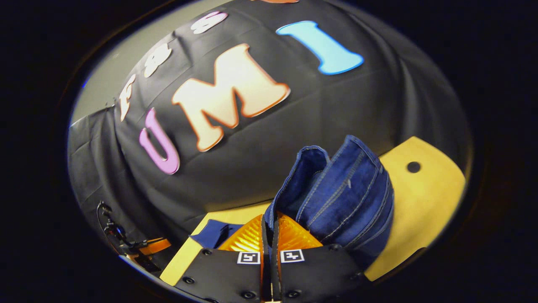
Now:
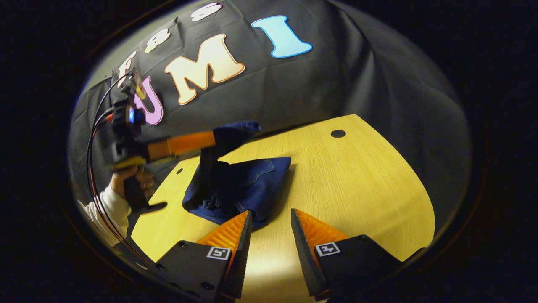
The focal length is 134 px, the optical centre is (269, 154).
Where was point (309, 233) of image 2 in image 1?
on the gripper
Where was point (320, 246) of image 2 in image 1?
on the gripper
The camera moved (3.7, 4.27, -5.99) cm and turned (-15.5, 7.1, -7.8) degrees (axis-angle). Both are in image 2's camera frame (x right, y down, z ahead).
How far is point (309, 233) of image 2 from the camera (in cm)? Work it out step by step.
Match in image 1: it moves with the camera, so can't triangulate
Estimated depth ≈ 9.1 cm
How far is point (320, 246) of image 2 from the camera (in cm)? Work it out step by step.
Match in image 1: it moves with the camera, so can't triangulate
Estimated depth ≈ 6.5 cm
